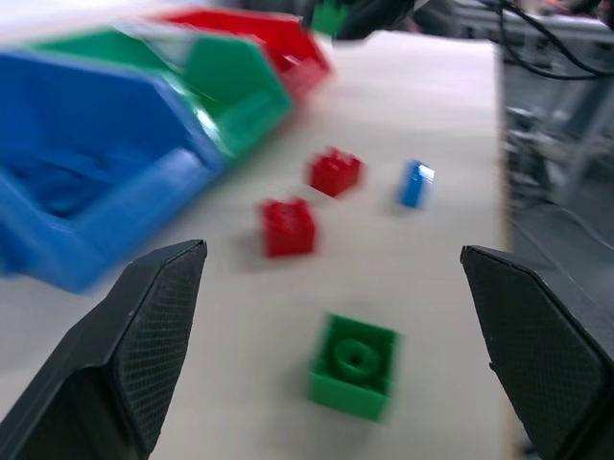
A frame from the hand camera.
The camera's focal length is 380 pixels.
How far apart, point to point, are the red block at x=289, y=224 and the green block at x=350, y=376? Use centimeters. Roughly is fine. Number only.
10
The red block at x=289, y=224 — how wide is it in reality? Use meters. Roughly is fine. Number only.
0.03
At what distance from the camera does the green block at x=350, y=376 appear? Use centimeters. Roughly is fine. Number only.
15
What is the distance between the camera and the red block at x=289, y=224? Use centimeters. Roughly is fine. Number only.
22
